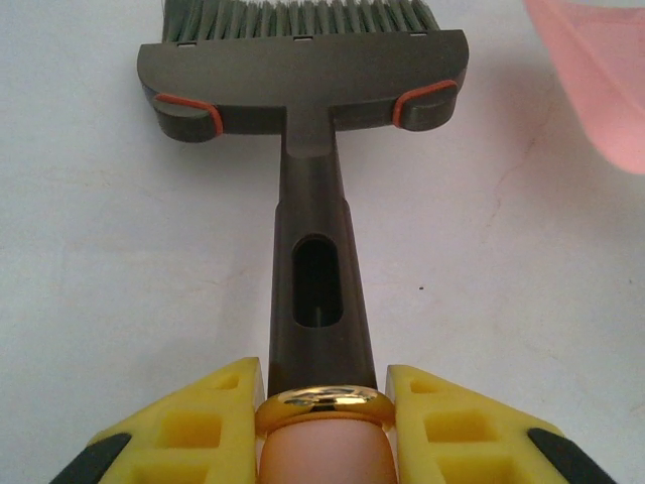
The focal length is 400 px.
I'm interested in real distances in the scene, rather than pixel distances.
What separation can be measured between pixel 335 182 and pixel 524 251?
0.564ft

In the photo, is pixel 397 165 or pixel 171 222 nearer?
pixel 171 222

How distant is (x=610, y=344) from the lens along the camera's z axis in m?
0.248

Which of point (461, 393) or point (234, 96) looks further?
point (234, 96)

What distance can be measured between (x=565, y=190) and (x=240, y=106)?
23.8 centimetres

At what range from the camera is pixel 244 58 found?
152 millimetres

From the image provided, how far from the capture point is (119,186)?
175mm

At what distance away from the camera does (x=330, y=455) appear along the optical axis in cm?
7.2

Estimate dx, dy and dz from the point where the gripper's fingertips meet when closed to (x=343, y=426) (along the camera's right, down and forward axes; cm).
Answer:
(0.2, 0.1, -1.8)

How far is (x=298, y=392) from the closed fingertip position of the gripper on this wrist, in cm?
1.6

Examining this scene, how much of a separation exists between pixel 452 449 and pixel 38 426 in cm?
15.2

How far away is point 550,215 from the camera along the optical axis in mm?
261

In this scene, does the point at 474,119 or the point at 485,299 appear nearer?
the point at 485,299

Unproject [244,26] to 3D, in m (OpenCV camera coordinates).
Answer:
(-0.034, -0.092, 0.169)

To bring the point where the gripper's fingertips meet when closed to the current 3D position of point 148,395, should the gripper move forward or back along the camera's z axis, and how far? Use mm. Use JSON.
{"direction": "forward", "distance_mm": 64}

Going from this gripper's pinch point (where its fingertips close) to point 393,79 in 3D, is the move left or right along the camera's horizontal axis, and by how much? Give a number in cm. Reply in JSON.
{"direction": "right", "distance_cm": 2.5}

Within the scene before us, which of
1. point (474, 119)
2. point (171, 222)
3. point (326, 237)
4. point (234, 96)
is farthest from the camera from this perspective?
point (474, 119)

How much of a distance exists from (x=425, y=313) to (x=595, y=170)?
190 millimetres

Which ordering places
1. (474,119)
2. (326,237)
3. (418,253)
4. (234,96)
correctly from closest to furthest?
(326,237), (234,96), (418,253), (474,119)

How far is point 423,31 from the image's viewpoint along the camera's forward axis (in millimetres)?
160

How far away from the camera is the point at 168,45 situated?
0.504 ft

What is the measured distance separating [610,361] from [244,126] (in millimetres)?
258

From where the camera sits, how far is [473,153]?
0.252 meters

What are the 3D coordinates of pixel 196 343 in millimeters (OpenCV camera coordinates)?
(-54, 43, 168)

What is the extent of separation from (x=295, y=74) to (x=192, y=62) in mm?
40

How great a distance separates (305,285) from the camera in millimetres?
106

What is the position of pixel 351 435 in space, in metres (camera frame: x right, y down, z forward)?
(0.005, 0.037, 0.075)
